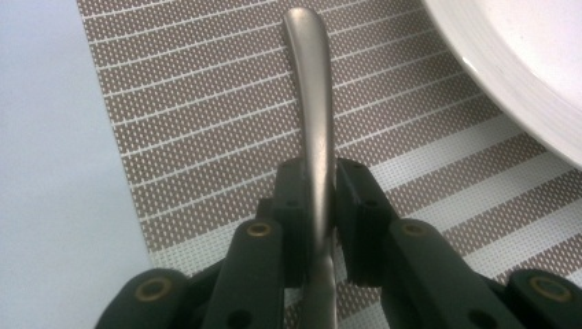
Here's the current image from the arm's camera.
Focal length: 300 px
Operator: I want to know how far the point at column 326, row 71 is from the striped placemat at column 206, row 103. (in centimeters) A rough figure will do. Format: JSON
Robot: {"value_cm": 5}
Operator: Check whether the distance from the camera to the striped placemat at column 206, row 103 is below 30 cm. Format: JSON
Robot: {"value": true}
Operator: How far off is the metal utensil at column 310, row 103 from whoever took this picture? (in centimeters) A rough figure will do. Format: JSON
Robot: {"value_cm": 11}
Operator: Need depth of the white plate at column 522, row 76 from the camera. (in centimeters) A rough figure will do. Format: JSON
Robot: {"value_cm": 10}
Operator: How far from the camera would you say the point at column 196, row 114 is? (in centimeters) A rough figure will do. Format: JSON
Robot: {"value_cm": 12}
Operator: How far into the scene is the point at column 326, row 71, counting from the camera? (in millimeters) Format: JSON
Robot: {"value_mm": 111}
